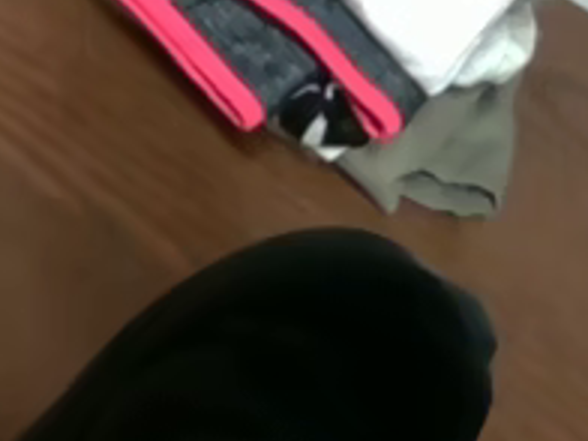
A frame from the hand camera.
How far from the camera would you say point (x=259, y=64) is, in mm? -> In camera coordinates, point (x=259, y=64) has a depth of 391 mm.
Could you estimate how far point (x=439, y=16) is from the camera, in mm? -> The distance from the camera to point (x=439, y=16) is 375 mm.
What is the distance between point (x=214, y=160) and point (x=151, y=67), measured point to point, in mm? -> Between point (x=214, y=160) and point (x=151, y=67), the distance is 58 mm.
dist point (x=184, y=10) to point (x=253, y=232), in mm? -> The distance of point (x=184, y=10) from point (x=253, y=232) is about 99 mm.
